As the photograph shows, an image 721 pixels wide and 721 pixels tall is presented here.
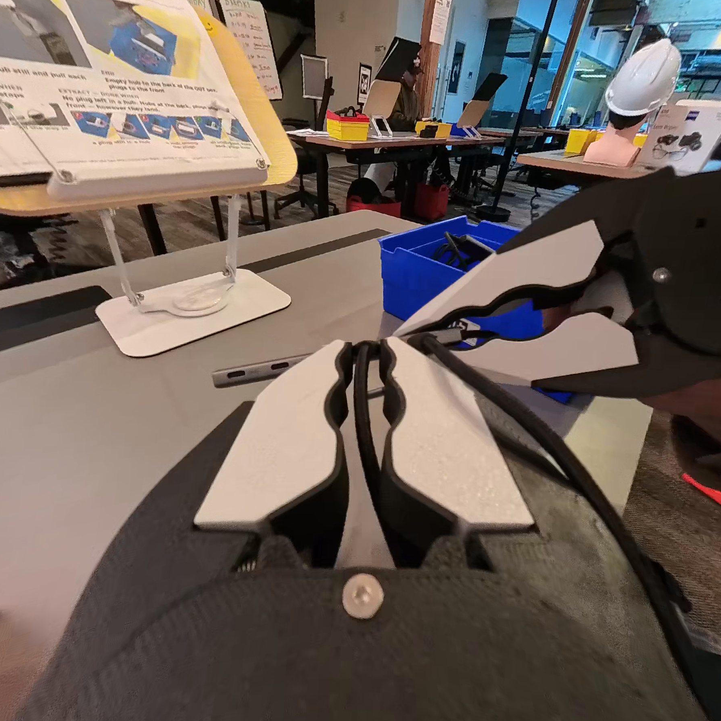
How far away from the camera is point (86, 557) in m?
0.213

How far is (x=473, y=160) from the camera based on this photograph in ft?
12.729

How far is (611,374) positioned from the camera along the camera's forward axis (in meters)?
0.134

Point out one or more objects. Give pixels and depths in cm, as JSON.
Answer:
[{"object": "instruction sheet", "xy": [115, 78], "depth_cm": 34.7}, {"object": "blue bin", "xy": [418, 271], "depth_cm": 40.0}, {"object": "grey table", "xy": [81, 423], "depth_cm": 30.0}, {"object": "white stand", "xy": [195, 313], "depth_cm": 44.4}]

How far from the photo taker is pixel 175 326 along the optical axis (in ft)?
1.399

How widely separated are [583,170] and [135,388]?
70.93 inches

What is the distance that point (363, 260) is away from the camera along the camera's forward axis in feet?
2.105

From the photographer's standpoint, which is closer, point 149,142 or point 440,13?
point 149,142

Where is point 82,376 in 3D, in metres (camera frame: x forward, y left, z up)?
(0.348, 0.292, -0.018)

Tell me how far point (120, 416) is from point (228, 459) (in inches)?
12.00

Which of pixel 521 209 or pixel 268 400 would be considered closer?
pixel 268 400

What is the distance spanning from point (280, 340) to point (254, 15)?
1.761 m

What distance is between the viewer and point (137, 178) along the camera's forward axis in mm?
318

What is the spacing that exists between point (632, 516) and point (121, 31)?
1488mm

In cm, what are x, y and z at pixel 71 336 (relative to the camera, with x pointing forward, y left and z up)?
(40.4, 35.1, 2.8)

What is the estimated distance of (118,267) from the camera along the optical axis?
393mm

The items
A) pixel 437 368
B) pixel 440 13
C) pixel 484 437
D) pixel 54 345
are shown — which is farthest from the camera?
pixel 440 13

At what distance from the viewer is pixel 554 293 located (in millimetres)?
148
